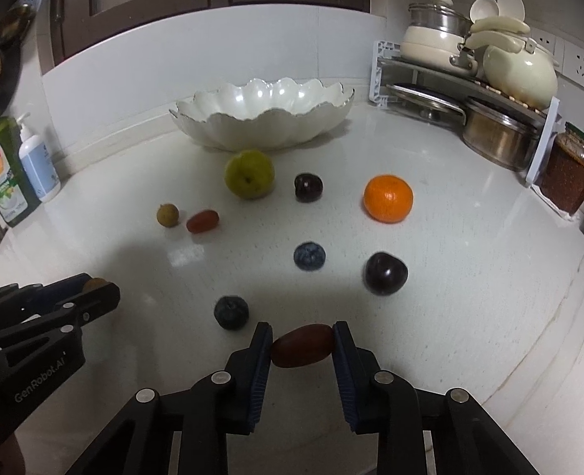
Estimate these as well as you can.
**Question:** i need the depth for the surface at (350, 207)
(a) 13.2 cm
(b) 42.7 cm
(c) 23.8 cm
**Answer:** c

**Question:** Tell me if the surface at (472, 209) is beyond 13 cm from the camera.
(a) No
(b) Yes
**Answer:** b

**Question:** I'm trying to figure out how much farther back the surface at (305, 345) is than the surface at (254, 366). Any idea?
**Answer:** 2.3 cm

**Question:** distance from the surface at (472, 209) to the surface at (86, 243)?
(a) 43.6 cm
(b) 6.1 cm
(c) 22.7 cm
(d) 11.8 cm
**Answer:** a

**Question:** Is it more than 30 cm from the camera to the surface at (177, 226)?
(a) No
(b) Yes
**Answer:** a

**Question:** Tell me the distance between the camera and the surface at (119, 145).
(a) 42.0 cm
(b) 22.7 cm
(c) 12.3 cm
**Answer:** a

